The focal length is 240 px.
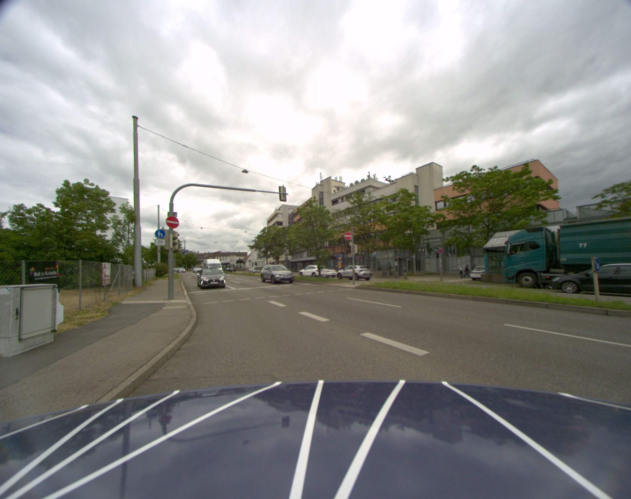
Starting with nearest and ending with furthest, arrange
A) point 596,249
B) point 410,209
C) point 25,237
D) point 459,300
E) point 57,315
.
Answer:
point 57,315 < point 459,300 < point 596,249 < point 25,237 < point 410,209

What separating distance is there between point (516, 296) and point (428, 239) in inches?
1188

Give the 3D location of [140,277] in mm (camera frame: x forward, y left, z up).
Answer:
(16133, 11484, -1870)

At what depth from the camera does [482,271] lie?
22079 millimetres

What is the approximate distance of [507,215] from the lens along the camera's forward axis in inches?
999

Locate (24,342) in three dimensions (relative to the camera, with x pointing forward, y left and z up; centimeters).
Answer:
(422, 499, -160)

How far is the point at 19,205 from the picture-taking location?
1396 cm

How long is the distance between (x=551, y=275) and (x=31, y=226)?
30742 mm

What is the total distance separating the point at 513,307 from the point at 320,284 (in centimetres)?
1239

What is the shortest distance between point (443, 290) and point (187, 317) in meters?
10.4

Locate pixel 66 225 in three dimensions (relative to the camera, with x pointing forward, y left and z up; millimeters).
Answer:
(13877, 13775, 1321)

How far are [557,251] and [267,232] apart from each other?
2293 inches

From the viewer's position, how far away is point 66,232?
13.6m

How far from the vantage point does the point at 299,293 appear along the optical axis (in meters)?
13.6

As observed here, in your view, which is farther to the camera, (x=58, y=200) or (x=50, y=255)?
(x=58, y=200)

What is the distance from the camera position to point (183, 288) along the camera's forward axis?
1882 cm

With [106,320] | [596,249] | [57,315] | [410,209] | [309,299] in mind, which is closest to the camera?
[57,315]

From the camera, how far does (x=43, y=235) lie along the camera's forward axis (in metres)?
13.3

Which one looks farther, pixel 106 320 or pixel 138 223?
pixel 138 223

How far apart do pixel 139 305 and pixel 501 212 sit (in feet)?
127

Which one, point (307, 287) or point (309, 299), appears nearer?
point (309, 299)

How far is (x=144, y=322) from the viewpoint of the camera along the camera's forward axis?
685 centimetres

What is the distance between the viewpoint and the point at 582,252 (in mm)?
13272
